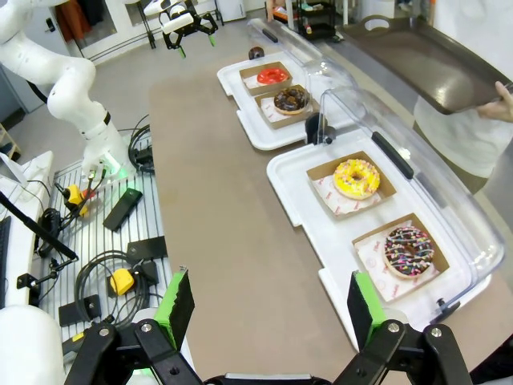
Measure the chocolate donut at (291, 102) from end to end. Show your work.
True size ≈ 8.9 cm
Endpoints: (274, 101), (307, 101)
Size in pixels = 307 − 274 = 33 px
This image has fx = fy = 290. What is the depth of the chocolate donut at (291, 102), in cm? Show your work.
Depth = focal length × true size / size in pixels = 290 × 8.9 / 33 = 78.2 cm
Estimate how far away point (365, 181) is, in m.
0.554
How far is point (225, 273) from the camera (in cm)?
52.3
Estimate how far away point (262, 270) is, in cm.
51.6
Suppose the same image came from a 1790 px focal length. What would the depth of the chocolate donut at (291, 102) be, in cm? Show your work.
Depth = focal length × true size / size in pixels = 1790 × 8.9 / 33 = 482.8 cm
